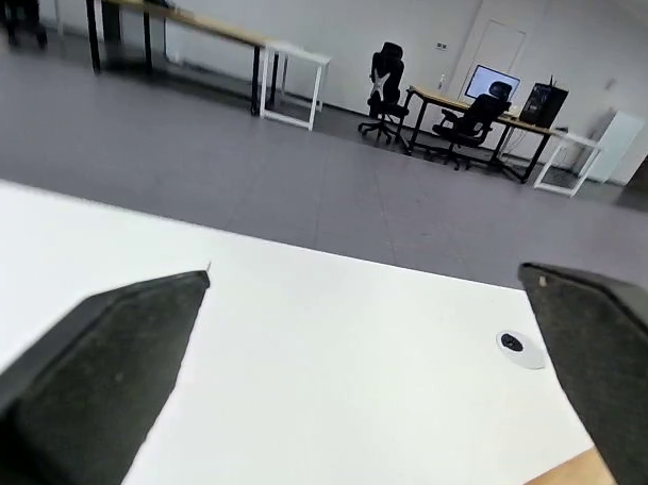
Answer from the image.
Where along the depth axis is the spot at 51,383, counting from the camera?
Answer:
It's roughly 48 mm from the lens.
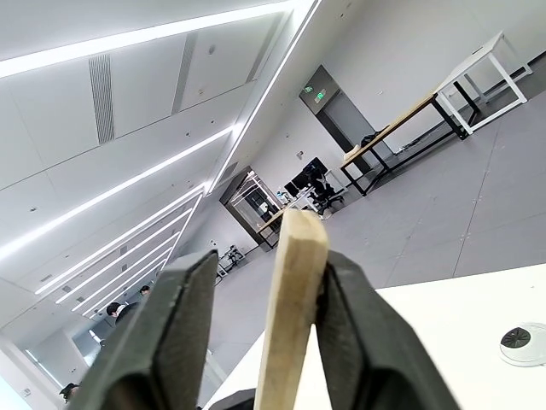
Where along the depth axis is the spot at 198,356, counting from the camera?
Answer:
It's roughly 78 mm from the lens.
